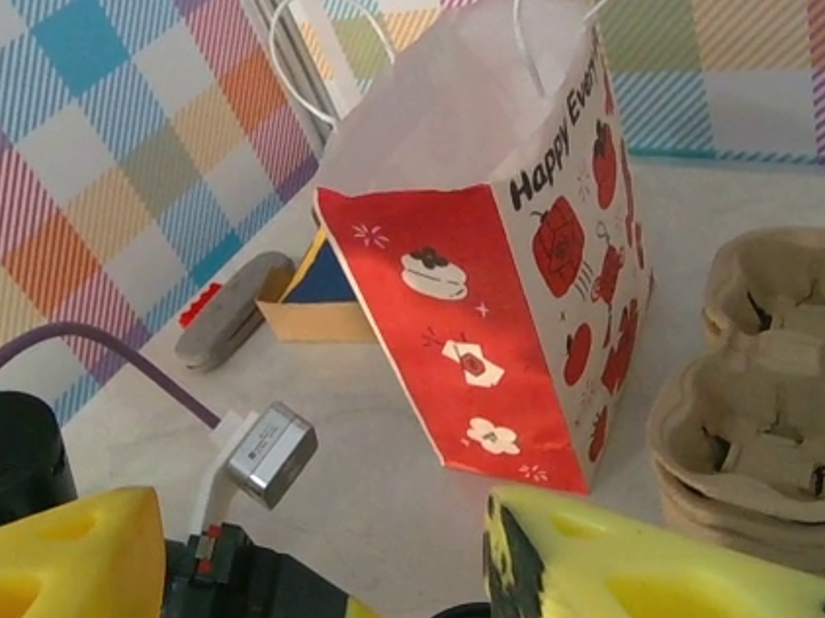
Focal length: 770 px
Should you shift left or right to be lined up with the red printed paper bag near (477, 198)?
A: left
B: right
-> B
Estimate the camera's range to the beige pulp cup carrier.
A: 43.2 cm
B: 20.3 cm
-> A
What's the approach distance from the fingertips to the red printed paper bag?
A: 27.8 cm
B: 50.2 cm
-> A
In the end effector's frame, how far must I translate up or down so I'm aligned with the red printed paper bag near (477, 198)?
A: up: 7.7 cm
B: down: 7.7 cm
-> B
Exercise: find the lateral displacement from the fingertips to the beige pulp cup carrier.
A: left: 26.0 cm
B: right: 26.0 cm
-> B
